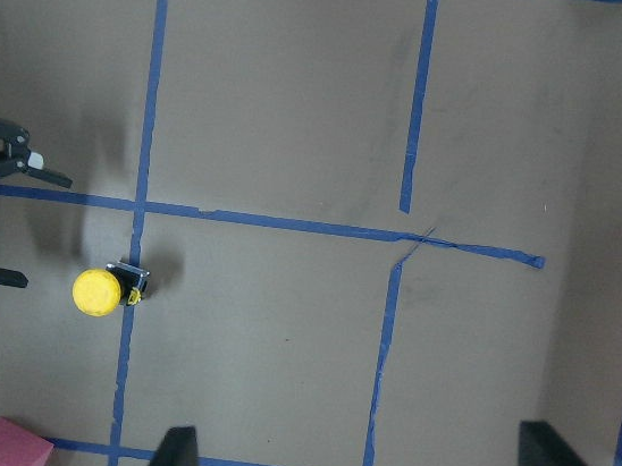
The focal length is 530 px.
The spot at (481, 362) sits 48.8 cm from the camera.
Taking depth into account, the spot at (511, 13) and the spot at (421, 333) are 30.1 cm apart.
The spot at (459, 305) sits 48.6 cm from the camera.
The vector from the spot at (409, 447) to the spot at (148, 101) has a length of 40.3 cm.
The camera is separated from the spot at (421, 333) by 48.8 cm.
